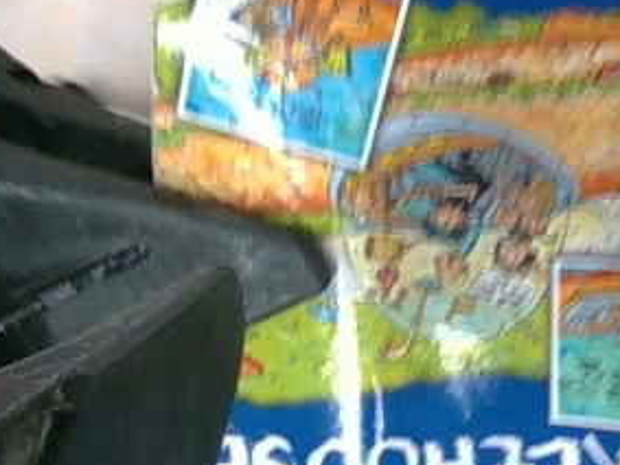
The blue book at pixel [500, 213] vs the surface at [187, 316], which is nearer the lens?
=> the surface at [187, 316]
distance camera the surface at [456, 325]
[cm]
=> 19.3 cm
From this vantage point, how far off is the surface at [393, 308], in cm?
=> 19.6 cm
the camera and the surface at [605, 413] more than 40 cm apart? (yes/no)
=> no
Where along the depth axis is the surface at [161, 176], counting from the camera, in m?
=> 0.201 m
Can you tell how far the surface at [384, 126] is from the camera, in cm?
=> 18.2 cm
